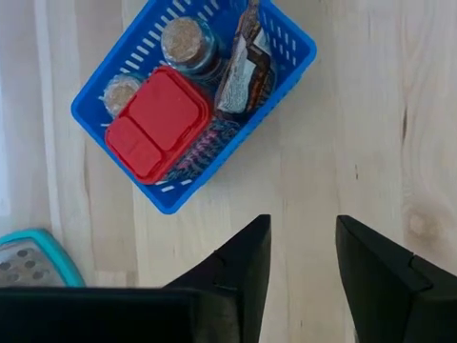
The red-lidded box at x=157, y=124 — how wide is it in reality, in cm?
7 centimeters.
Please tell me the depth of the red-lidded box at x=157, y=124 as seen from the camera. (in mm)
183 millimeters.
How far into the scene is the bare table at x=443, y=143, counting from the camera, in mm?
233 millimeters.
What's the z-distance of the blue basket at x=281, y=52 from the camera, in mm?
232 millimeters.
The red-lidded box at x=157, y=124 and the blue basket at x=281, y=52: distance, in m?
0.11 meters.
